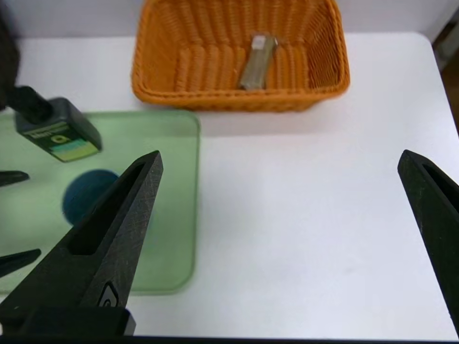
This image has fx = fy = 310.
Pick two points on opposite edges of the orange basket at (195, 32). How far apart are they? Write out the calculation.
Real size ≈ 29.5 cm
Edge pixels: (135, 55), (346, 55)
Size in the image = 346 - 135 = 211 px
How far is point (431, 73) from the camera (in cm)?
53.6
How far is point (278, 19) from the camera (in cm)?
50.3
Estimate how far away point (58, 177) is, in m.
0.456
